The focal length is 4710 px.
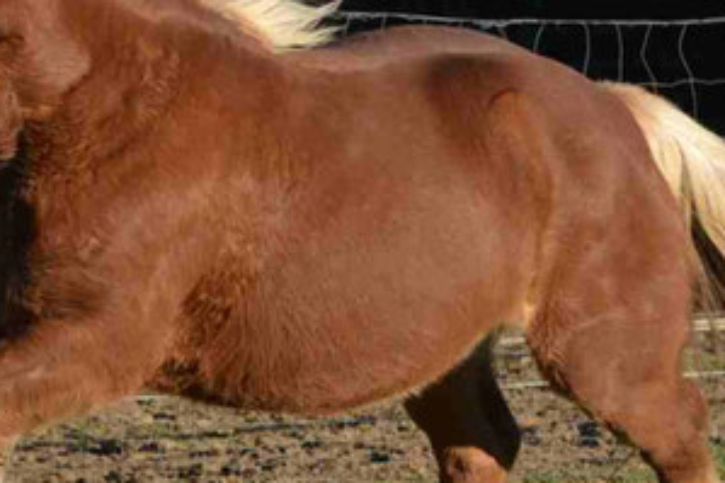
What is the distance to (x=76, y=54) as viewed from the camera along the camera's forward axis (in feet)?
35.5

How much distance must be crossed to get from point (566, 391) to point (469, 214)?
2.61ft

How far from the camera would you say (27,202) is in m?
10.7

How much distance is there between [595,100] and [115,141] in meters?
2.14

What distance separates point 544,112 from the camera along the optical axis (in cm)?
1216

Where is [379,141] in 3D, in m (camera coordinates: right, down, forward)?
(0.04, -0.24, 11.55)

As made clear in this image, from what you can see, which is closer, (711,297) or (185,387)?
(185,387)

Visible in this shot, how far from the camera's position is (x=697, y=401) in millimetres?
12676

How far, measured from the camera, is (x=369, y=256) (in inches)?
449

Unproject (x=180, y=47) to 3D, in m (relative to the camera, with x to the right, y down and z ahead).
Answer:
(-0.43, -0.46, 11.11)

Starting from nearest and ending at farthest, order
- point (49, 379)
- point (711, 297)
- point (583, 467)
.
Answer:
point (49, 379), point (711, 297), point (583, 467)

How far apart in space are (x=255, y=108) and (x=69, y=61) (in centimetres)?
61

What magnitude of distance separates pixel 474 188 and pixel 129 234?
1335 millimetres

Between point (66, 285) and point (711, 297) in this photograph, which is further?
point (711, 297)

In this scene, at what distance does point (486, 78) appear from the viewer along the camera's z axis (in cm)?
1212

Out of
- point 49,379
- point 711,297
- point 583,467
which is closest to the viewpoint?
point 49,379

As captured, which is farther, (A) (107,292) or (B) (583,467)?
(B) (583,467)

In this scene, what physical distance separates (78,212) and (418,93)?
145cm

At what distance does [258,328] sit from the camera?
36.8ft

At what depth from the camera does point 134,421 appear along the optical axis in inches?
790

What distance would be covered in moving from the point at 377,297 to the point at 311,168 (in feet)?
1.21

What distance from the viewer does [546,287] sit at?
12.2 m

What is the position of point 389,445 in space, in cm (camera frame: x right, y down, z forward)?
(11, 82, 1895)
